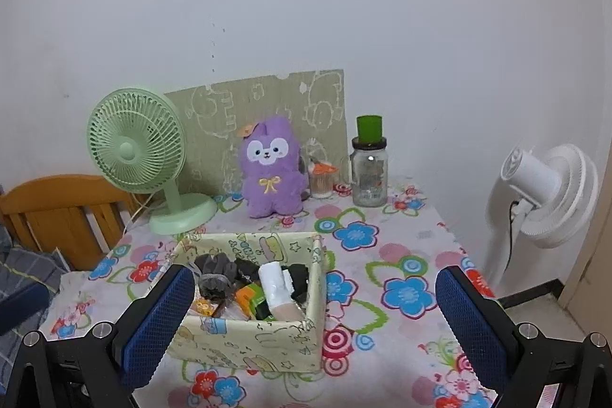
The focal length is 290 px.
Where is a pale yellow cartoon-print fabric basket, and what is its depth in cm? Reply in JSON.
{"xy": [236, 344], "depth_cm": 25.2}
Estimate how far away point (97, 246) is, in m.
0.790
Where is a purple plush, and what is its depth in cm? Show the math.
Pixel: (273, 181)
Edge pixels: (241, 168), (298, 164)
Size in pixels = sqrt((298 - 241)^2 + (168 - 164)^2) = 57 px
Physical size ≈ 12.4 cm
Distance from the camera = focal length * physical size / size in pixels = 290 * 12.4 / 57 = 63.1 cm
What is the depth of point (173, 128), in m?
0.471
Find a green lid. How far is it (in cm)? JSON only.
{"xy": [368, 124], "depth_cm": 54.9}
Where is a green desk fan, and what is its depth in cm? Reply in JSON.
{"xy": [136, 137], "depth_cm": 44.2}
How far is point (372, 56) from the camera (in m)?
0.618
